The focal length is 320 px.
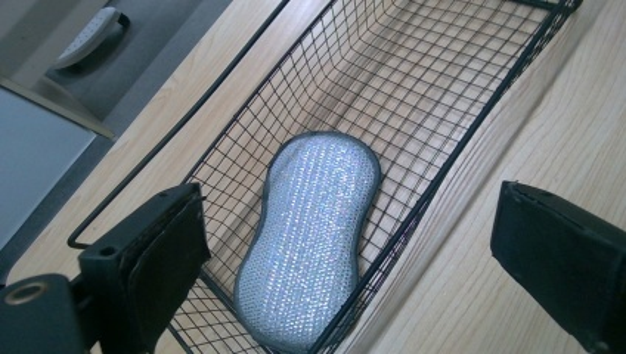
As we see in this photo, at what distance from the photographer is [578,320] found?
0.066 metres

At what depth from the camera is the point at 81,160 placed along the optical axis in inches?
50.34

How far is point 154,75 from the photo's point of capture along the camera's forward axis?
54.40 inches

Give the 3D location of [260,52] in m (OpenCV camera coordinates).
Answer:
(-0.058, -0.141, 0.363)

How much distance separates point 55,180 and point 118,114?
0.359 meters

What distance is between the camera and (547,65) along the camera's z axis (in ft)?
0.821

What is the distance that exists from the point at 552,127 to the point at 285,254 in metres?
0.221

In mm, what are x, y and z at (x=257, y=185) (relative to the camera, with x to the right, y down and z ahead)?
(-51, 8, 302)

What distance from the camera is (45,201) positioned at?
126.3 cm

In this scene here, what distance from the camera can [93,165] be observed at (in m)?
1.318

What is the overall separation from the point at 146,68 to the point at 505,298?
62.61 inches

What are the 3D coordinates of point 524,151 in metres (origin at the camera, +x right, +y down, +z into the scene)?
(0.157, -0.019, 0.234)

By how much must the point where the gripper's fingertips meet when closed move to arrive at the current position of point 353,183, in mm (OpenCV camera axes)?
(23, -1, 142)

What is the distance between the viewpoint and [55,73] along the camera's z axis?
168.3cm

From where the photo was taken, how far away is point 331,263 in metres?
0.237

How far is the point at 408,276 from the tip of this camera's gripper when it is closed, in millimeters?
147

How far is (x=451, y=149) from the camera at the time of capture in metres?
0.252

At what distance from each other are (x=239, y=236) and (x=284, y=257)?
60mm

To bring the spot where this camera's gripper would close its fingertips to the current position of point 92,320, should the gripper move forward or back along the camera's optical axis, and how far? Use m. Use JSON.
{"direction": "back", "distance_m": 0.056}

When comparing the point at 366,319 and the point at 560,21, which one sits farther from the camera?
the point at 560,21

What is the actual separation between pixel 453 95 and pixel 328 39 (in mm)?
142

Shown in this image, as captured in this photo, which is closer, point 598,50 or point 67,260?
point 598,50

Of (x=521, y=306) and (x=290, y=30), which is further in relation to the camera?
(x=290, y=30)

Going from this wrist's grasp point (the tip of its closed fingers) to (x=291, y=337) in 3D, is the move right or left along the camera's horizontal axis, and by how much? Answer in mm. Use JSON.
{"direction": "left", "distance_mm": 25}

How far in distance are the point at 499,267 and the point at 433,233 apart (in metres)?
0.047

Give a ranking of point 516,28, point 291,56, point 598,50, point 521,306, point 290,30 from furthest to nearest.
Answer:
point 290,30, point 291,56, point 516,28, point 598,50, point 521,306

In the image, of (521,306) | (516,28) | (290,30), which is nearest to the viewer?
(521,306)
